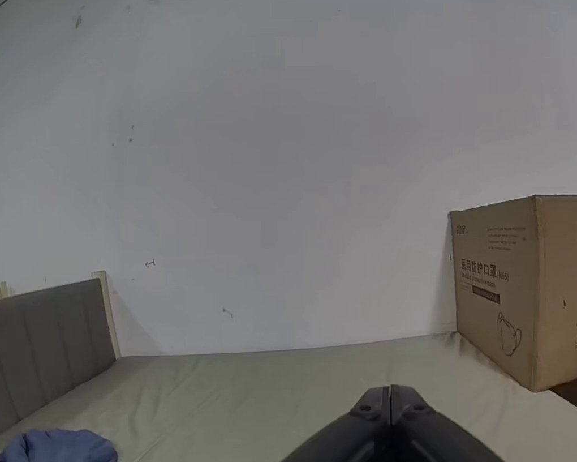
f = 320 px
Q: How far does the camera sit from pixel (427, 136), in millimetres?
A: About 1191mm
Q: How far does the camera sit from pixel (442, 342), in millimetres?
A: About 1034mm
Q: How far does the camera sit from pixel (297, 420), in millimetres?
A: About 678mm
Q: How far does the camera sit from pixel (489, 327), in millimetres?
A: About 834mm
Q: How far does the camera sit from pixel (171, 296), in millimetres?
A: About 1318mm
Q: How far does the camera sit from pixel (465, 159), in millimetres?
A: About 1162mm
